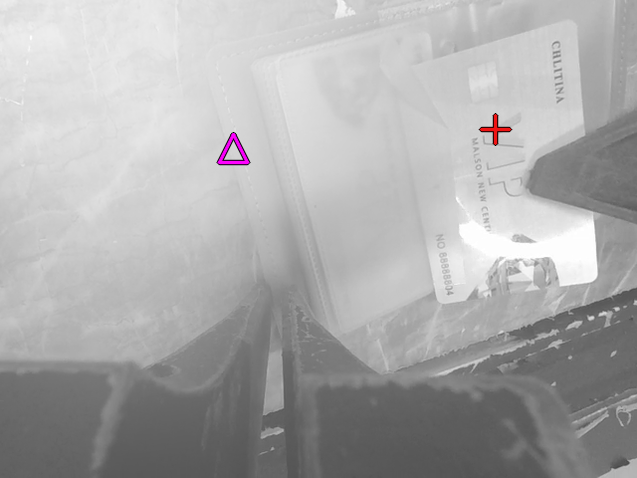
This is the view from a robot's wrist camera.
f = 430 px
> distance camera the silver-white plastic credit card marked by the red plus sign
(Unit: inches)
5.3 inches
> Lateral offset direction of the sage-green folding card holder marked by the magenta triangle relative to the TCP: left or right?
left
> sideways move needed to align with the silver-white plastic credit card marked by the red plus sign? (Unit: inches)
right 2.7 inches
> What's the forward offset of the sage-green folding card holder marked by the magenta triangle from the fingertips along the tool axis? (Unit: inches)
1.0 inches
